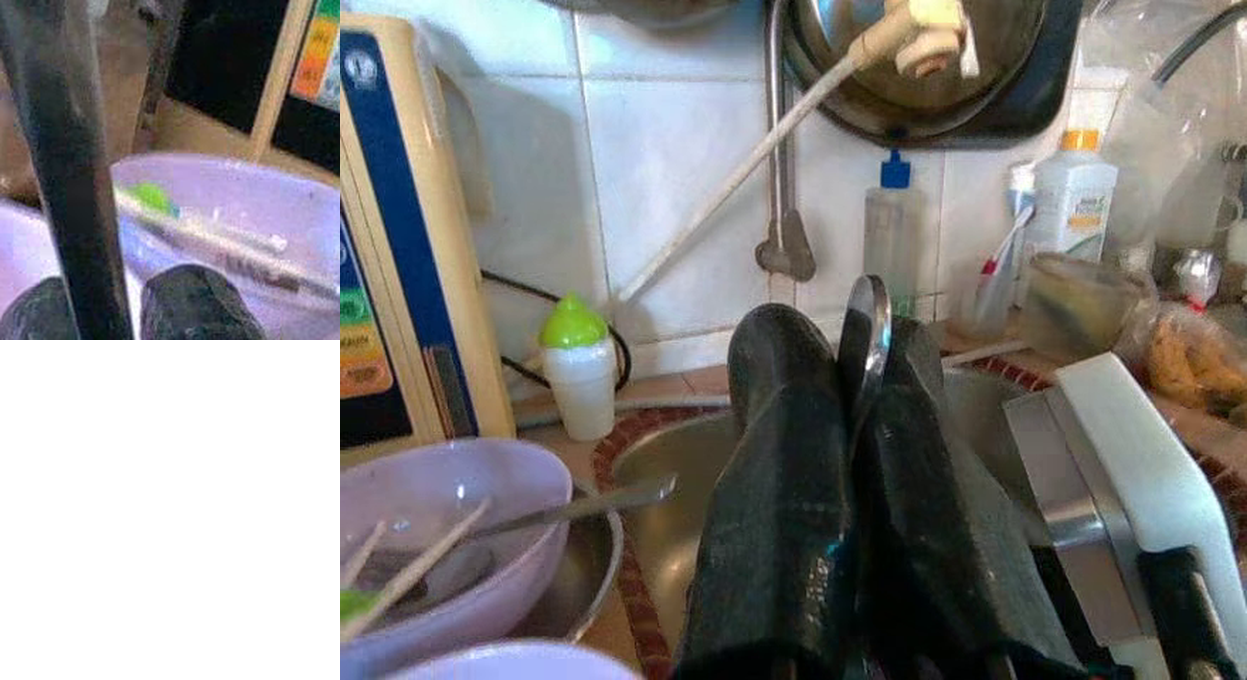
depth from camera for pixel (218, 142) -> 16.7 inches
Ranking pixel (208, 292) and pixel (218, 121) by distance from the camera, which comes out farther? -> pixel (218, 121)
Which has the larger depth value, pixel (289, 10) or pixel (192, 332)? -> pixel (289, 10)
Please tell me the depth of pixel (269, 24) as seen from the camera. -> 15.6 inches
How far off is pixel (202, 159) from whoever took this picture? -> 13.5 inches
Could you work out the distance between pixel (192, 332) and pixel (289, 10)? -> 13.2 inches
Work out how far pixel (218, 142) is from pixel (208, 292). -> 13.5 inches
